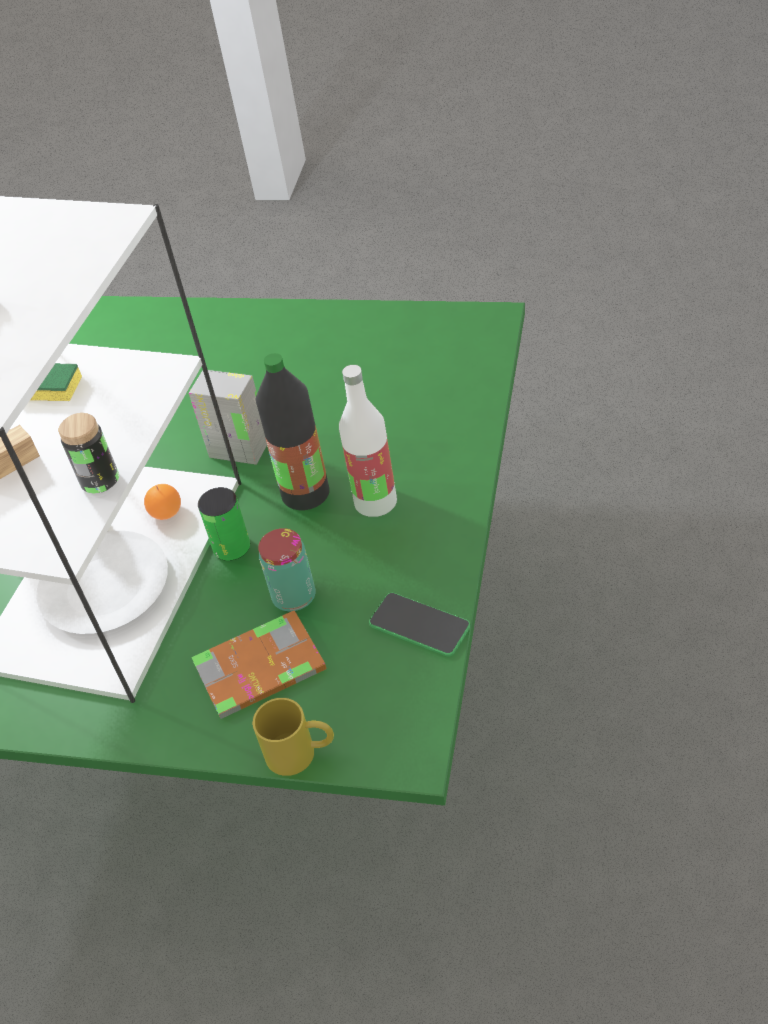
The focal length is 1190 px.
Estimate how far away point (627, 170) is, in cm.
390.0
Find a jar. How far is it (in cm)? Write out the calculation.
Position in the image: (286, 569)
Endpoints: (264, 575), (308, 564)
Span in pixels = √((308 - 264)² + (575 - 564)²) = 45 px
Physical span ≈ 7.1 cm
Depth = focal length · physical span / span in pixels = 1190 · 7.1 / 45 = 187.8 cm
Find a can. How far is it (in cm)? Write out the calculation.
Position in the image: (224, 523)
Endpoints: (212, 488), (236, 558)
Span in pixels = √((236 - 212)² + (558 - 488)²) = 74 px
Physical span ≈ 13.1 cm
Depth = focal length · physical span / span in pixels = 1190 · 13.1 / 74 = 210.7 cm
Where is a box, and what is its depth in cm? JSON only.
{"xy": [233, 415], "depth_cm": 211.6}
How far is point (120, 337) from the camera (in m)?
2.51
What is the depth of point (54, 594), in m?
2.01
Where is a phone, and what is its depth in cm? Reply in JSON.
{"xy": [420, 624], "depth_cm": 189.1}
